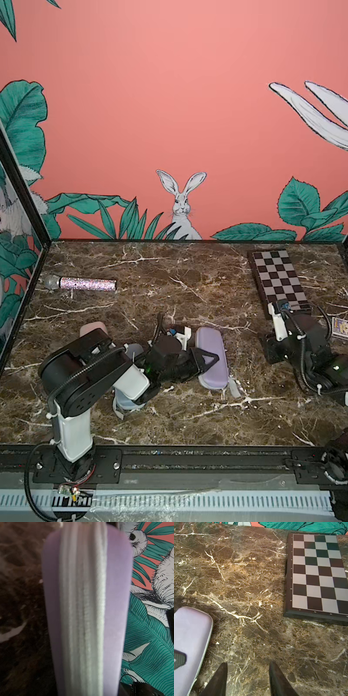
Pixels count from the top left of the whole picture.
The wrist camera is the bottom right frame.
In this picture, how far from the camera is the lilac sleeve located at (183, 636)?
16.7 cm

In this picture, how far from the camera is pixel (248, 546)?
36.8 cm

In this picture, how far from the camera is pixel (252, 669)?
20.8 cm

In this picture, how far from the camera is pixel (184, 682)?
15.0 cm

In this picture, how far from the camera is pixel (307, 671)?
21.8 cm

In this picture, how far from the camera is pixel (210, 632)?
20.0 cm

